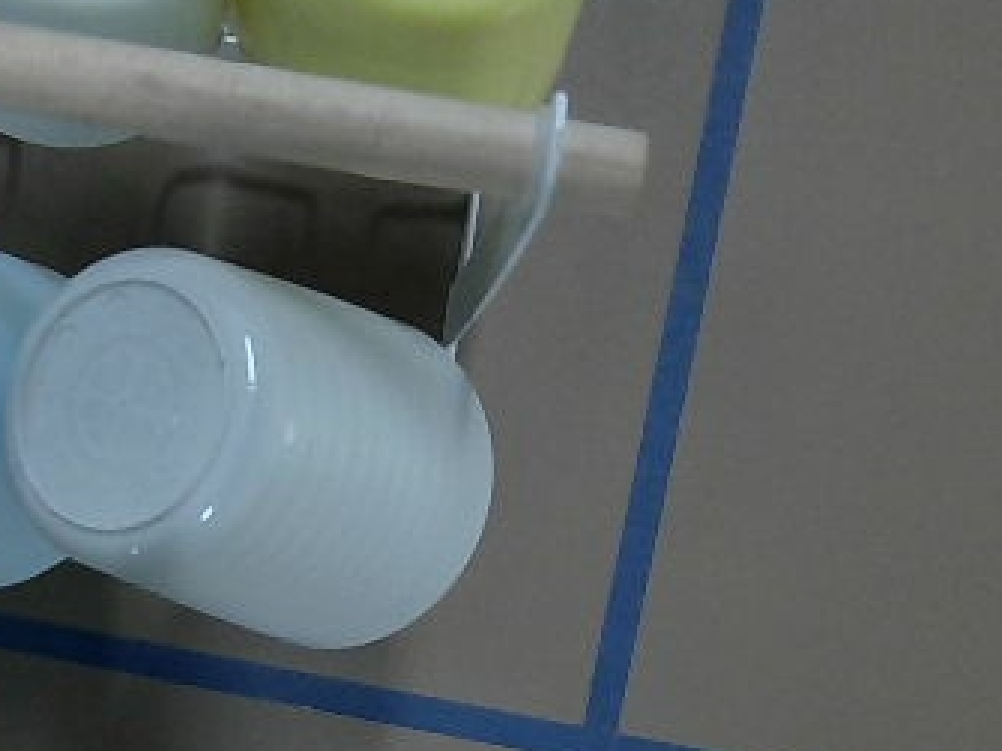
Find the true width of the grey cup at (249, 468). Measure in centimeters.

About 6.2 centimeters

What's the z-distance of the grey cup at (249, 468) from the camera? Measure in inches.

About 9.0 inches

